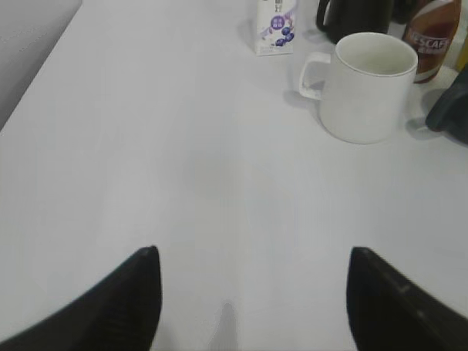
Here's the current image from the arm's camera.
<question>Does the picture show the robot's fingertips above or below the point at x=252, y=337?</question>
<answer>above</answer>
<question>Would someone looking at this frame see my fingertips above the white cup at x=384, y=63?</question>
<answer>no</answer>
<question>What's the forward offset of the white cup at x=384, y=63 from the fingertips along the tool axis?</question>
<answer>about 333mm</answer>
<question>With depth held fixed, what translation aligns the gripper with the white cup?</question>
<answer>147mm to the right, then 37mm up</answer>
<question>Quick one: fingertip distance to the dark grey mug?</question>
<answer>about 370mm</answer>
